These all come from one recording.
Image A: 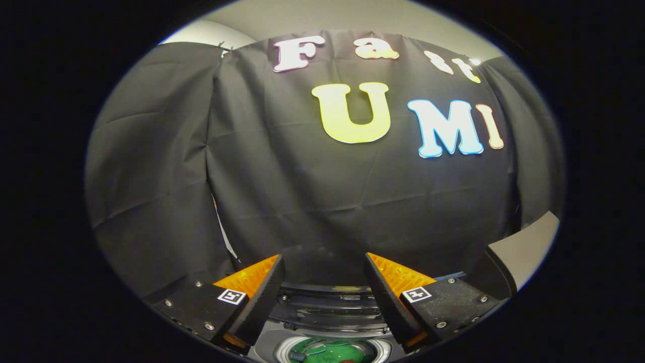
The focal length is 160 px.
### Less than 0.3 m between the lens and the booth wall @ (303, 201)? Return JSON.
{"answer": false}

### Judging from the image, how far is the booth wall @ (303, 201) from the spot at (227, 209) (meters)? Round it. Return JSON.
{"answer_m": 0.30}

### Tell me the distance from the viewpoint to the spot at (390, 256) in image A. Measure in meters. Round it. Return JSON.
{"answer_m": 0.65}

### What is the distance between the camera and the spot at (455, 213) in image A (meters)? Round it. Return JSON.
{"answer_m": 0.58}

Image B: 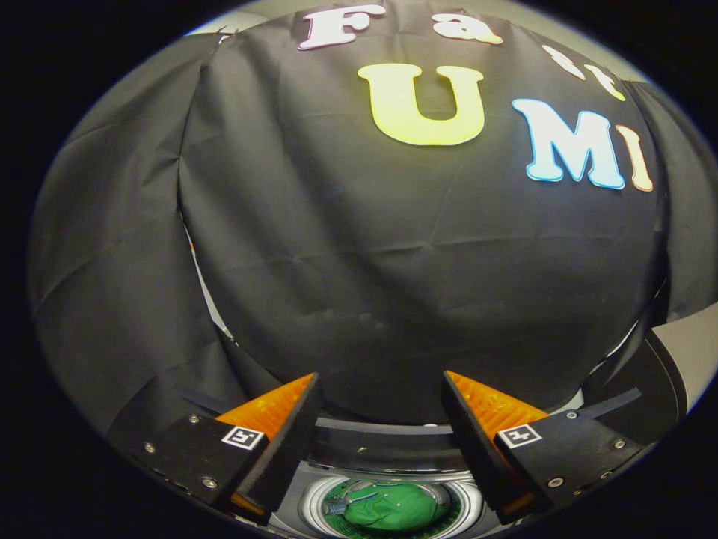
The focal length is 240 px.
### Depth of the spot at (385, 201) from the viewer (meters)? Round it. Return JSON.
{"answer_m": 0.52}

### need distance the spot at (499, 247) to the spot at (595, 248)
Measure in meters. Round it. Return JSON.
{"answer_m": 0.34}

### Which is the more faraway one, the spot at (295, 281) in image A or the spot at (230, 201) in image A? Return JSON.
{"answer": "spot at (295, 281) in image A"}

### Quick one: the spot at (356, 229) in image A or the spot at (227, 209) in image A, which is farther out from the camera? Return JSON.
{"answer": "spot at (356, 229) in image A"}

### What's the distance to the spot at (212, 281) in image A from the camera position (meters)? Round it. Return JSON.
{"answer_m": 0.42}

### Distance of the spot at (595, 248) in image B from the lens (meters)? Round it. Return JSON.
{"answer_m": 0.45}

